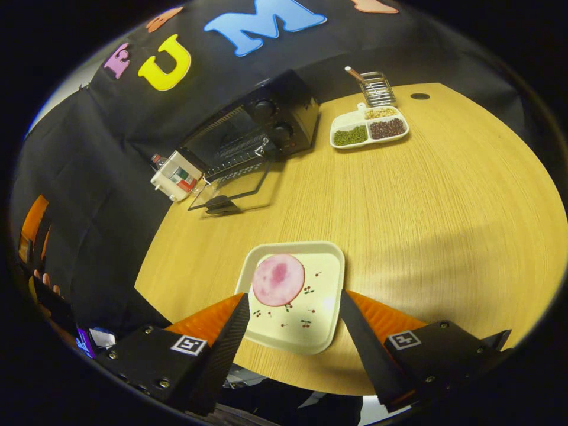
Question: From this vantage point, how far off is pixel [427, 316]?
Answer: 11.3 cm.

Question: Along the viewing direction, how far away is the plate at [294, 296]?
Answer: 20.0 cm.

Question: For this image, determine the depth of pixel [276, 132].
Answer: 34.6 cm.

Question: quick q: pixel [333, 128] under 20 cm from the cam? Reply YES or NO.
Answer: NO.

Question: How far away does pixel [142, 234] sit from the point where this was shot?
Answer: 90.0 cm.

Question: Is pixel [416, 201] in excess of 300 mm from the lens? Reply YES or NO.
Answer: NO.

